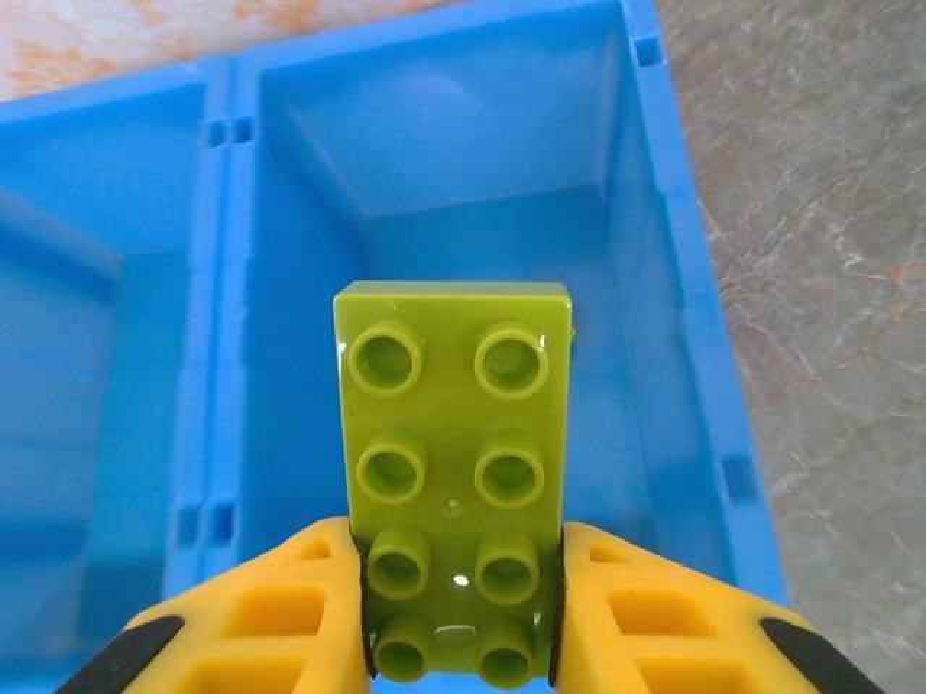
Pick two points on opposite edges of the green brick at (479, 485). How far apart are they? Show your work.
Actual size ≈ 3.1 cm
Edge pixels: (347, 485), (562, 485)
Apparent size = 562 - 347 = 215 px
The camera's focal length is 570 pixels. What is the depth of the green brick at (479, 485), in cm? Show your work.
Depth = focal length · actual size / apparent size = 570 · 3.1 / 215 = 8.2 cm
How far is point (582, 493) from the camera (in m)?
0.25
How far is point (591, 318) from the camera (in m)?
0.27
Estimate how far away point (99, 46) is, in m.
0.32
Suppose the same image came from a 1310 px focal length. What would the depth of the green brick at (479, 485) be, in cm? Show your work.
Depth = focal length · actual size / apparent size = 1310 · 3.1 / 215 = 18.9 cm
